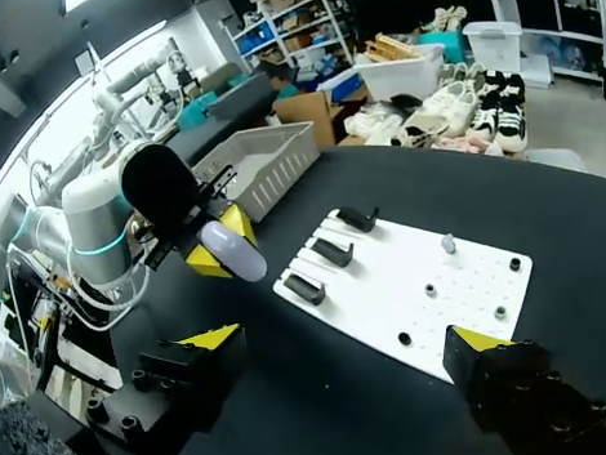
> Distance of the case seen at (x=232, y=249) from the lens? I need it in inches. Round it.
It's 7 inches away.
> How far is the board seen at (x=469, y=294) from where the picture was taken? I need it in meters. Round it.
Approximately 0.24 meters.
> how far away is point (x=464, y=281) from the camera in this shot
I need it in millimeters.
Roughly 249 millimeters.
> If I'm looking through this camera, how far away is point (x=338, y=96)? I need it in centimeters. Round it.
Depth: 206 centimeters.
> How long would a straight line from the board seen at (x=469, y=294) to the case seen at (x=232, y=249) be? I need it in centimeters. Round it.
Looks like 23 centimeters.
